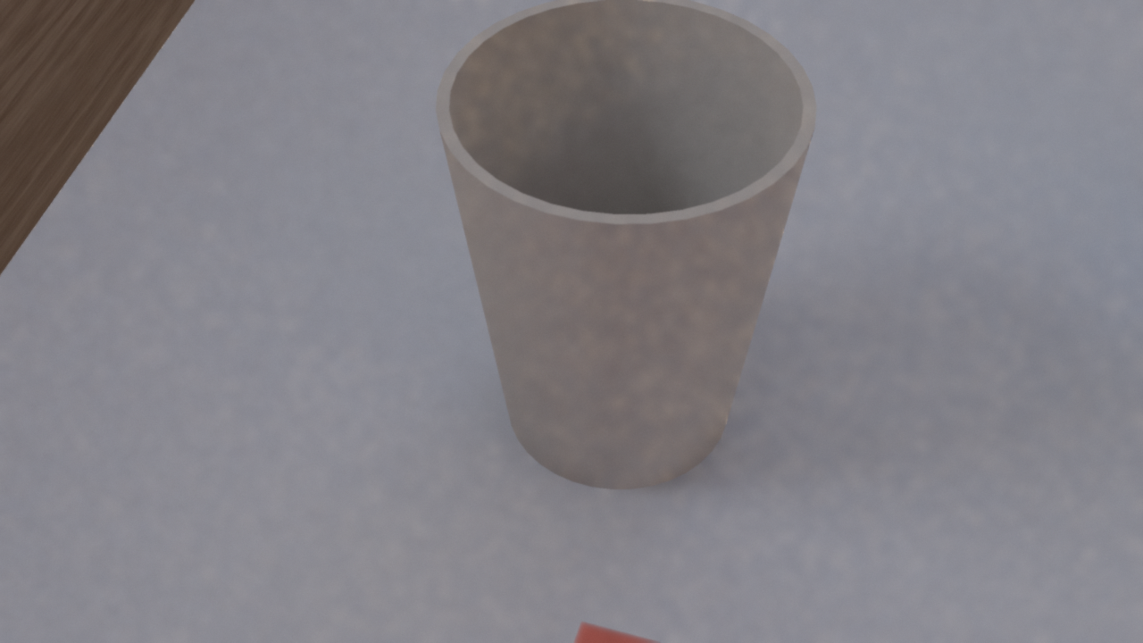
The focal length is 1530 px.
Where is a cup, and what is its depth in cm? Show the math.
Location: (623, 292)
Opposite edges: (454, 187), (768, 281)
Size in pixels = sqrt((768 - 454)^2 + (281 - 187)^2) = 328 px
Physical size ≈ 7.6 cm
Depth = focal length * physical size / size in pixels = 1530 * 7.6 / 328 = 35.5 cm
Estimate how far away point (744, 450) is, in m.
0.403
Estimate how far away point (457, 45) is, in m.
0.534
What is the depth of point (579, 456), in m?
0.385
